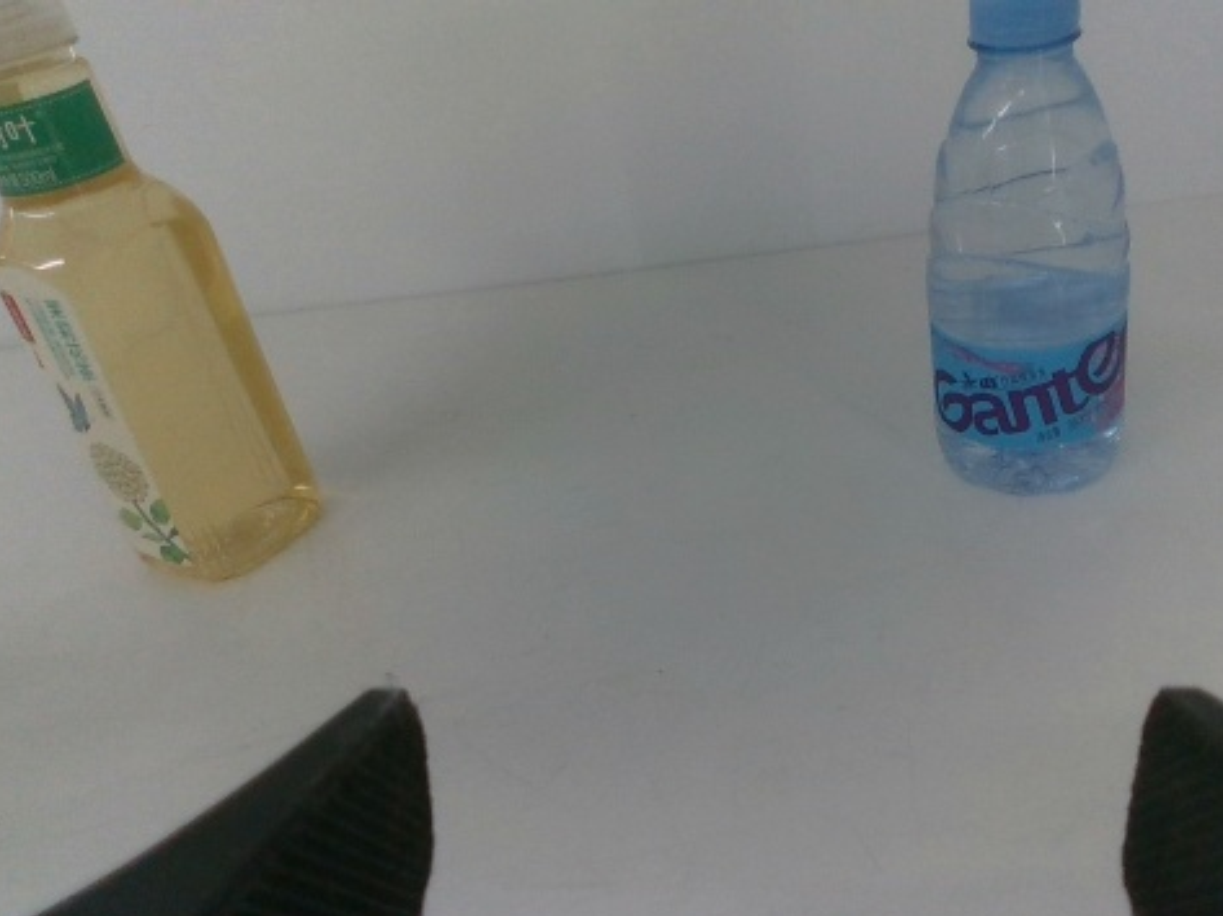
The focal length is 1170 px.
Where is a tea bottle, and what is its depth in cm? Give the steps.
Pixel: (135, 366)
Edge pixels: (14, 327), (208, 224)
Span in the image = √((208 − 14)² + (327 − 224)²) = 220 px
Real span ≈ 7.1 cm
Distance = focal length × real span / span in the image = 1170 × 7.1 / 220 = 37.8 cm
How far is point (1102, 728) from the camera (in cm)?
31.3
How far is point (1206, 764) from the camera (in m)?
0.101
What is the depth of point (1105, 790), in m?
0.295
